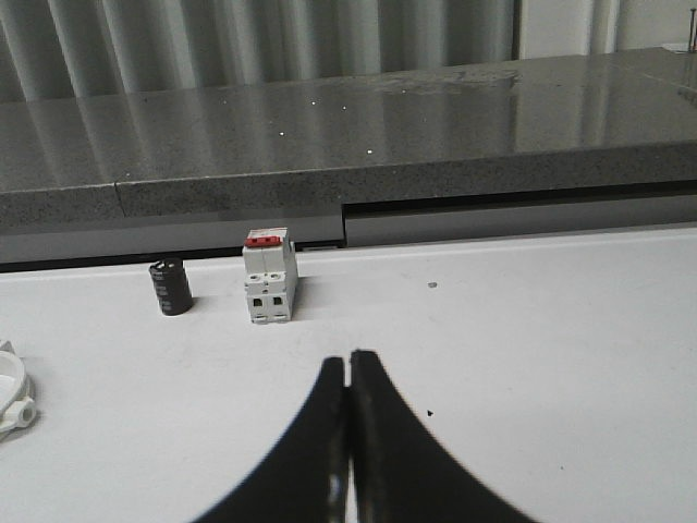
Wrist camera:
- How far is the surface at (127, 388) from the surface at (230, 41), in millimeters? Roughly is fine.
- 798 mm
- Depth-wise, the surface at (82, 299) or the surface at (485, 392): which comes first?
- The surface at (485, 392)
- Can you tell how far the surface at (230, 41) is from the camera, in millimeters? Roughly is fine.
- 1031 mm
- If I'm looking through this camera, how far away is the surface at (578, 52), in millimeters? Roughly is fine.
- 1050 mm
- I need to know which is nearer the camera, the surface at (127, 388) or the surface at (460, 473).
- The surface at (460, 473)
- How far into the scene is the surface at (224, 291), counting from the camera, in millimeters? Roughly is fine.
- 533 mm
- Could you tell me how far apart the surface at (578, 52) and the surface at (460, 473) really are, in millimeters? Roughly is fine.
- 1148 mm
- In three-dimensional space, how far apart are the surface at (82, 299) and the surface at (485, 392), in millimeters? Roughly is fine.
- 404 mm
